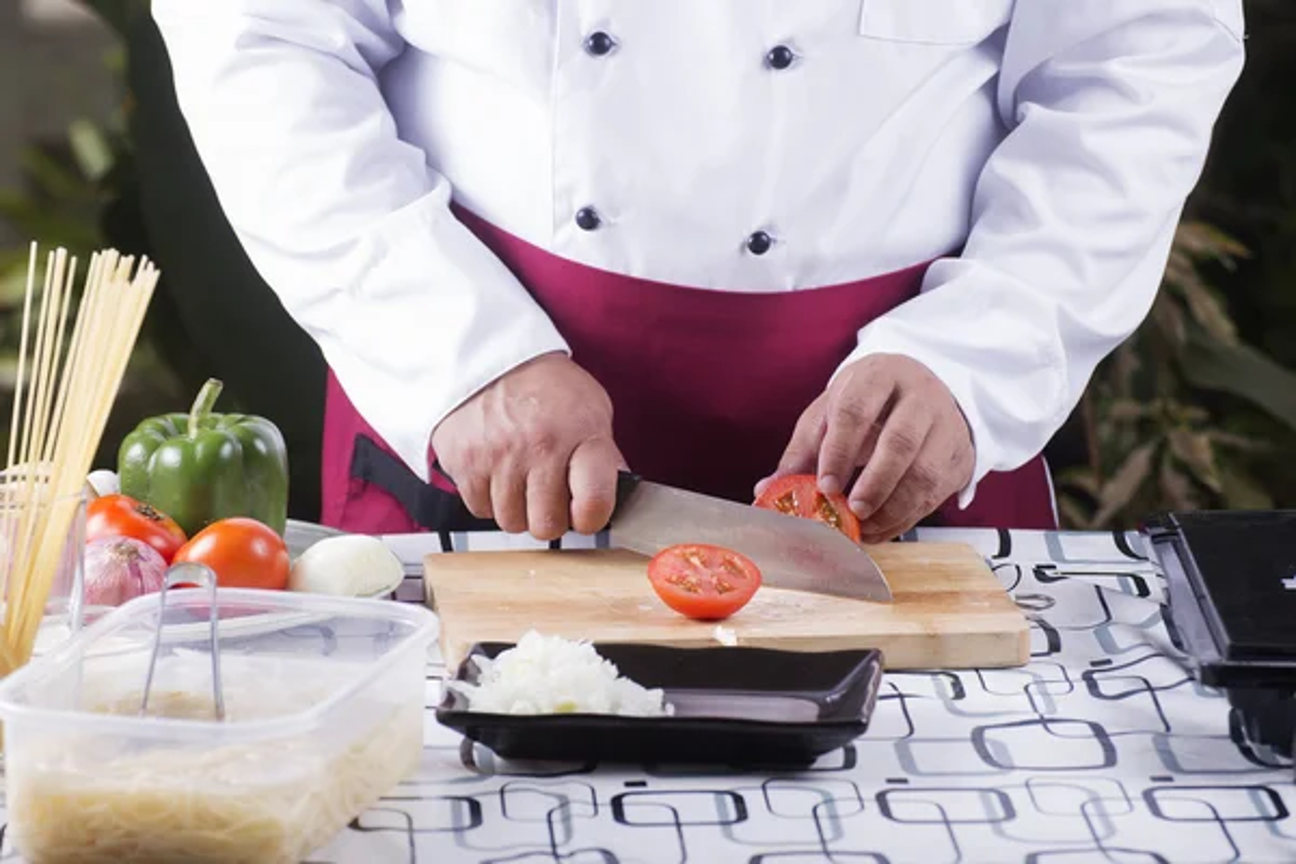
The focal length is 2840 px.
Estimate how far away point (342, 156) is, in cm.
176.9
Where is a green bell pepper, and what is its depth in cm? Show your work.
Position in the image: (208, 465)
Edge pixels: (117, 452), (286, 478)
Span in the image = √((286 - 117)² + (478 - 452)²) = 171 px
Physical span ≈ 10.2 cm
Depth = focal length × physical span / span in the image = 2840 × 10.2 / 171 = 169.4 cm
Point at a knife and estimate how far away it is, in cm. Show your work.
Position in the image: (737, 532)
Edge pixels: (435, 467), (884, 575)
Span in the image = √((884 - 435)² + (575 - 467)²) = 462 px
Physical span ≈ 26.2 cm
Depth = focal length × physical span / span in the image = 2840 × 26.2 / 462 = 161.1 cm
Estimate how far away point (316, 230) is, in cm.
177.9
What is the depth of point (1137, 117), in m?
1.812
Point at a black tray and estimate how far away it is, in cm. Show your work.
Position in the image: (705, 707)
Edge pixels: (446, 724), (873, 698)
Span in the image = √((873 - 446)² + (724 - 698)²) = 428 px
Physical span ≈ 20.3 cm
Depth = focal length × physical span / span in the image = 2840 × 20.3 / 428 = 134.7 cm
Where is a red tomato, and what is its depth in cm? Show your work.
Position in the image: (240, 554)
Edge pixels: (186, 543), (290, 564)
Span in the image = √((290 - 186)² + (564 - 543)²) = 106 px
Physical span ≈ 5.7 cm
Depth = focal length × physical span / span in the image = 2840 × 5.7 / 106 = 152.7 cm
